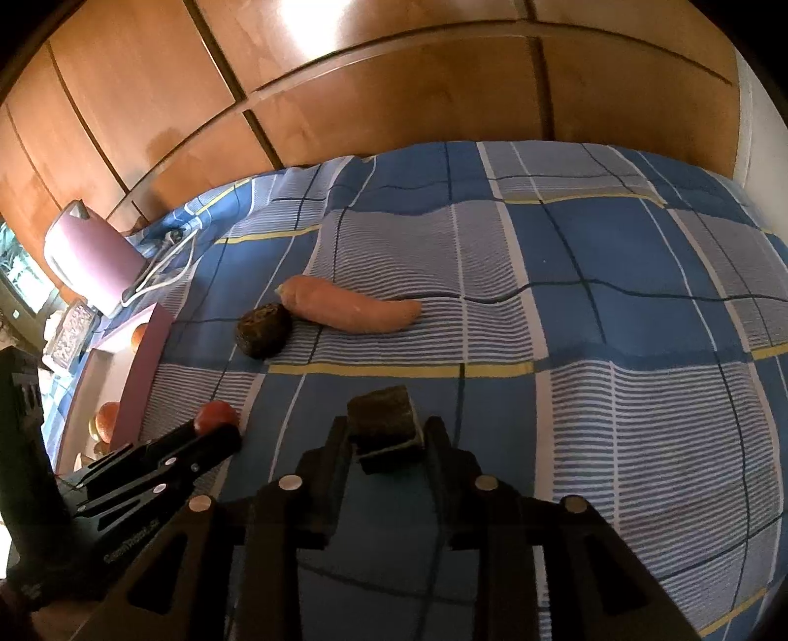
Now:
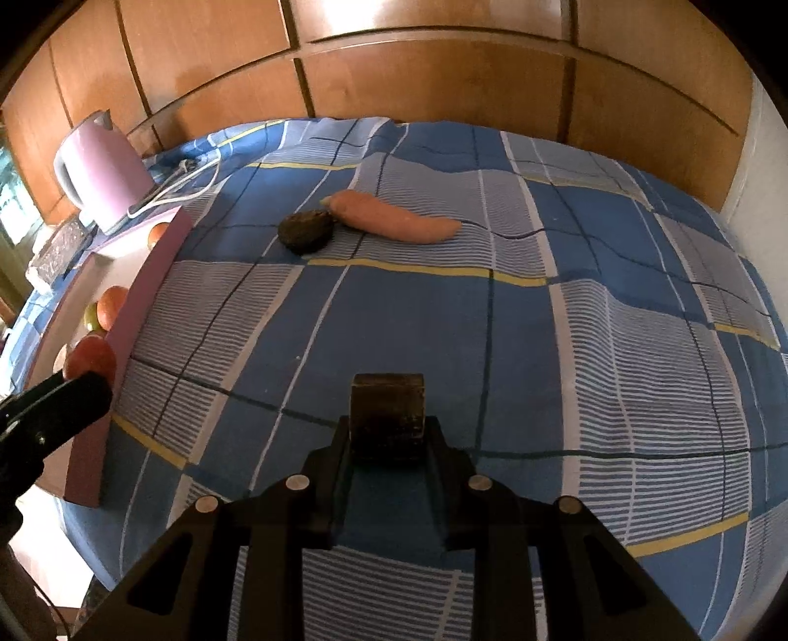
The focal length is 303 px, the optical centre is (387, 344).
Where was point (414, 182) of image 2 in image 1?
[376, 241]
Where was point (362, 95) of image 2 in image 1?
[321, 134]
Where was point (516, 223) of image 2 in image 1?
[496, 279]
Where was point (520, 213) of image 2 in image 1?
[500, 263]
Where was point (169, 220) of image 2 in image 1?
[147, 320]
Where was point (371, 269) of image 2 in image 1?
[327, 378]
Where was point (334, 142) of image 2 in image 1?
[296, 201]
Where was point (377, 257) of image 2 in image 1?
[335, 359]
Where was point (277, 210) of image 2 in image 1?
[243, 297]
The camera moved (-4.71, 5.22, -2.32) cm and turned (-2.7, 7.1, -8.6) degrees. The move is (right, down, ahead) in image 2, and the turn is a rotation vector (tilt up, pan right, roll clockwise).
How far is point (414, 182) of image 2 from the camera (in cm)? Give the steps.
Match in image 1: (376, 241)
Lens distortion: too large to triangulate
Depth ≈ 24.0 cm
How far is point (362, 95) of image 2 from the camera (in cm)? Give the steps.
Match in image 1: (321, 134)
Lens distortion: too large to triangulate
Depth ≈ 33.6 cm
